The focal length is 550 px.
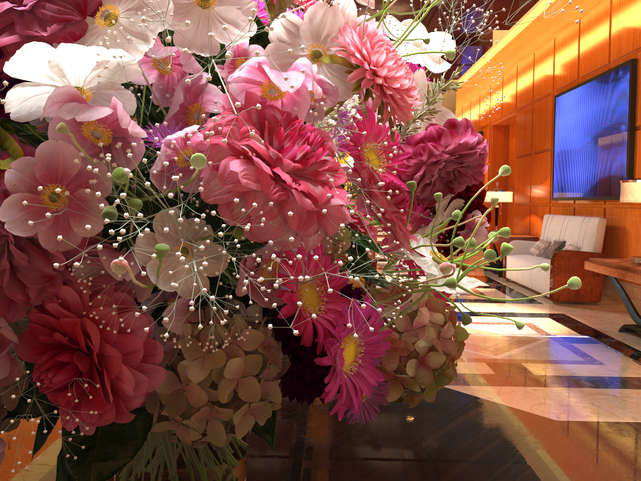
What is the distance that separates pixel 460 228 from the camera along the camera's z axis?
58cm

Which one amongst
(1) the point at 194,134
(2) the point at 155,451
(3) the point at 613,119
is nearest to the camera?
(1) the point at 194,134

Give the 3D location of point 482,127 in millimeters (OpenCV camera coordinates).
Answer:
(3419, -1919, 11721)

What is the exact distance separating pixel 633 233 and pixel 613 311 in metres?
0.84

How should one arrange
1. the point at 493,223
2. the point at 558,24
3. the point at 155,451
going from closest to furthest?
the point at 155,451 < the point at 558,24 < the point at 493,223

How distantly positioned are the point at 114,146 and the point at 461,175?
331 mm

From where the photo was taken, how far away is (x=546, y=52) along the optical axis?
8182mm

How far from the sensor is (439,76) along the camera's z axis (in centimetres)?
967

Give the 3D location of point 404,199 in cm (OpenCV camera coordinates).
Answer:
(7, -2, 46)

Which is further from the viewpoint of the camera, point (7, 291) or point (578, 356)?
point (578, 356)

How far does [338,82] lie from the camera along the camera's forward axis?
0.43 m

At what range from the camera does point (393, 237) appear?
17.3 inches

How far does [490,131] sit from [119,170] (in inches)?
452

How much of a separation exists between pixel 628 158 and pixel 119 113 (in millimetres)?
6372

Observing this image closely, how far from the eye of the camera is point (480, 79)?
39.2 ft

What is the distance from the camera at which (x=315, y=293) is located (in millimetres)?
444

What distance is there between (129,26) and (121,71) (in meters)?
0.03

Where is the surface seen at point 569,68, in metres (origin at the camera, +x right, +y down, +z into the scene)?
(3.30, -1.98, 7.34)

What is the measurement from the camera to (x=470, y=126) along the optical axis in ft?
1.72

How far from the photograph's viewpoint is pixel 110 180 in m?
0.33

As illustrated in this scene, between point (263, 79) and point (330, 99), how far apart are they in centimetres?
7

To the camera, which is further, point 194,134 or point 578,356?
point 578,356

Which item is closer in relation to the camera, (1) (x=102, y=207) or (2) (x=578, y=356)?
(1) (x=102, y=207)
